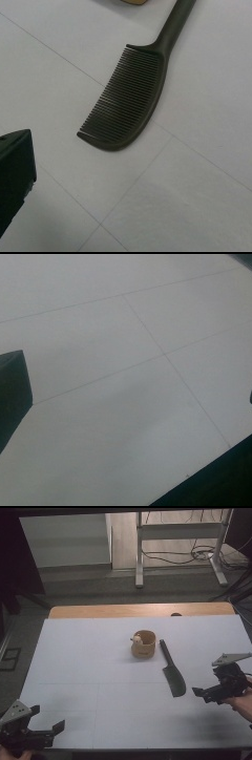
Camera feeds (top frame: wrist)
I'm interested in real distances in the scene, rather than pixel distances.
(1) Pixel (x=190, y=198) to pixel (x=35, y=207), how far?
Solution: I get 123mm.
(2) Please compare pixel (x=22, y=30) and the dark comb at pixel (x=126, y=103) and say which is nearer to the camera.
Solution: The nearer one is the dark comb at pixel (x=126, y=103).
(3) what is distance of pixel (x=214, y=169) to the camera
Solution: It's about 182mm away.
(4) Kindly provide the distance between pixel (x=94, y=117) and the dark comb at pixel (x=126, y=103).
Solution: About 32mm apart.
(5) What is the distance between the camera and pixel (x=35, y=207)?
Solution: It's about 182mm away.
